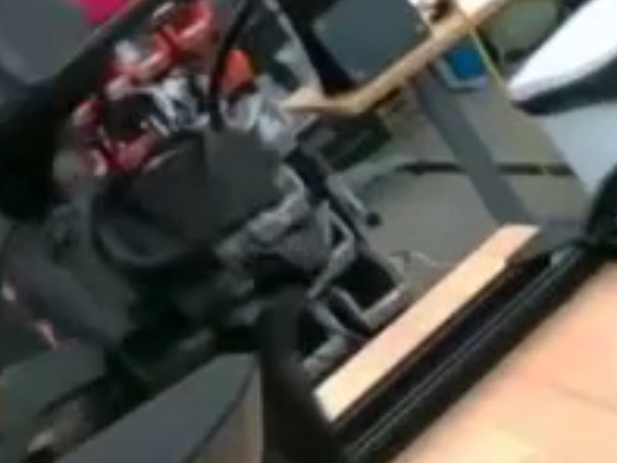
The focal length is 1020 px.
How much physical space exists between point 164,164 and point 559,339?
40.4 centimetres

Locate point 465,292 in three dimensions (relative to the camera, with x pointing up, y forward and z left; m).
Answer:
(-0.050, 0.836, -0.131)

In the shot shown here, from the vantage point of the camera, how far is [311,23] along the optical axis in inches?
95.88

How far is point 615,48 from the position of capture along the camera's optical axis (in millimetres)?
2139

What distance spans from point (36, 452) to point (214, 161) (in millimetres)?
118

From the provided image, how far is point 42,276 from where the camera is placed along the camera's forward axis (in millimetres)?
389

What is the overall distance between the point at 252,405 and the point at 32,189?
0.298 m

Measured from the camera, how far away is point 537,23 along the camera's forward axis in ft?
11.197

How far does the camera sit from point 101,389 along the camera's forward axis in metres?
0.337

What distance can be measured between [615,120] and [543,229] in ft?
5.039

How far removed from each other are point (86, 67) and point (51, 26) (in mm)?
19

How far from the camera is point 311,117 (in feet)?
8.140

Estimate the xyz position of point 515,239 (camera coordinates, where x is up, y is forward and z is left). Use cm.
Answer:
(-0.7, 87.9, -18.1)

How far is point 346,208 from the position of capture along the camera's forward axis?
2.527 metres

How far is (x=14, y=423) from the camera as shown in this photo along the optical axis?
0.329 meters

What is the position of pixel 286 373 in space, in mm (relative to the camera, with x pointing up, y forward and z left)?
(-56, 402, 8)

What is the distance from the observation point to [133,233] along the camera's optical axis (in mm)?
384
